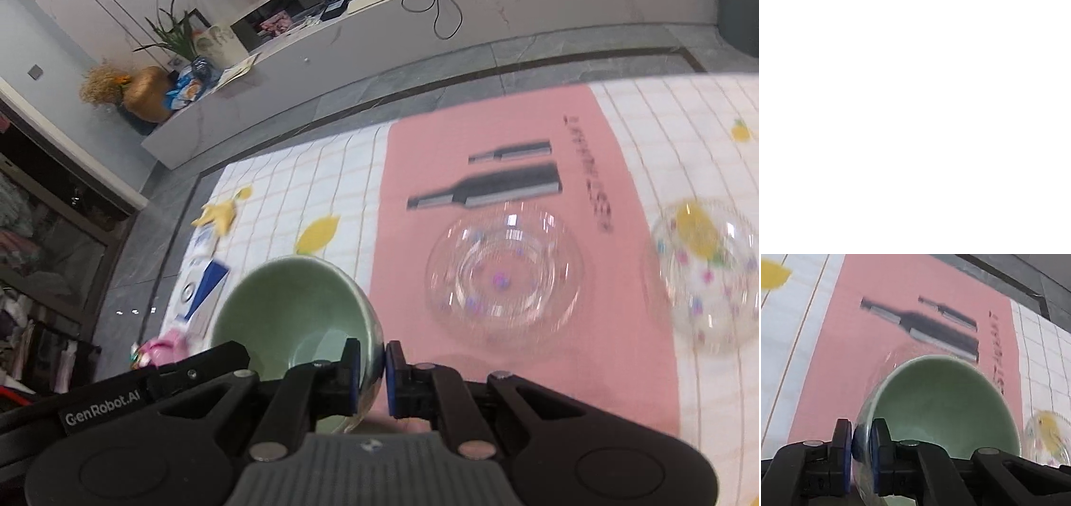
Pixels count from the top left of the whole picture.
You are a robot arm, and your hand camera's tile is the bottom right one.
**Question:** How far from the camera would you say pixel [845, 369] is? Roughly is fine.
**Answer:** 37 cm

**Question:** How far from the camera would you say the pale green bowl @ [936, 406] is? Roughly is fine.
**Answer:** 21 cm

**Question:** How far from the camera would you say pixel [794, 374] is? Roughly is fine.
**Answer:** 33 cm

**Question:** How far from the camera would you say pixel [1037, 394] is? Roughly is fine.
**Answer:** 52 cm

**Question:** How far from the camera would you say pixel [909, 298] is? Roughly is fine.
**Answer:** 47 cm

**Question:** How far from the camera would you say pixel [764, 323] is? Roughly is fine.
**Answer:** 34 cm

